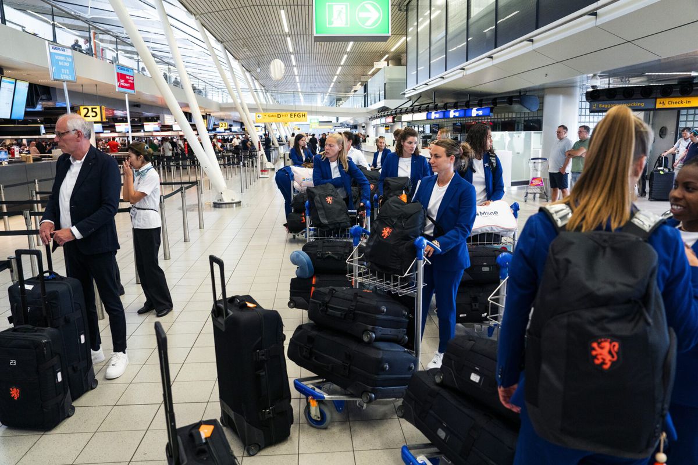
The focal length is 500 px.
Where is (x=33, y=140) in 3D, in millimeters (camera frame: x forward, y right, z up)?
(21688, -13558, 3961)

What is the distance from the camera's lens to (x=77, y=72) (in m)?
14.5

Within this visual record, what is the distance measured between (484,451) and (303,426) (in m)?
1.23

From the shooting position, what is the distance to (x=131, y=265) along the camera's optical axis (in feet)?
23.4

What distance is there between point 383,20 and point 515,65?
531 cm

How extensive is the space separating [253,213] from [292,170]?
3945mm

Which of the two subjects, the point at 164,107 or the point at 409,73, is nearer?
the point at 409,73

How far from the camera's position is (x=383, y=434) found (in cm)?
303

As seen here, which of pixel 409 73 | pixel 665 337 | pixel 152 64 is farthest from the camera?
pixel 409 73

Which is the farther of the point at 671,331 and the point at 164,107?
the point at 164,107

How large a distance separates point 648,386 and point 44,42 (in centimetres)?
1469

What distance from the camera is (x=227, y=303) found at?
9.56ft

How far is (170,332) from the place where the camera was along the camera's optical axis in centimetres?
468

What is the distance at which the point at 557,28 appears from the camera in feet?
31.6

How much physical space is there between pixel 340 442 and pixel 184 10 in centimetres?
1875

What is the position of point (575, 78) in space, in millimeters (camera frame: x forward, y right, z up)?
(12852, 5768, 3917)

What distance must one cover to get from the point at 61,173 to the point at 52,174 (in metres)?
12.5

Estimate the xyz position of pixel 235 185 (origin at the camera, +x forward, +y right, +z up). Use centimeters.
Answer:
(1836, -412, 170)

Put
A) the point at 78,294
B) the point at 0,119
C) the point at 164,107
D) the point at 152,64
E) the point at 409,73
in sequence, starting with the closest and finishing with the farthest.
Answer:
the point at 78,294, the point at 152,64, the point at 0,119, the point at 409,73, the point at 164,107

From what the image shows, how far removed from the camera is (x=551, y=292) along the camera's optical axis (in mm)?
1341

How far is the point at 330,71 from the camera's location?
126 feet

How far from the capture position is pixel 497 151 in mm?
14898

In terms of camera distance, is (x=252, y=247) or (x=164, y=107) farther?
(x=164, y=107)
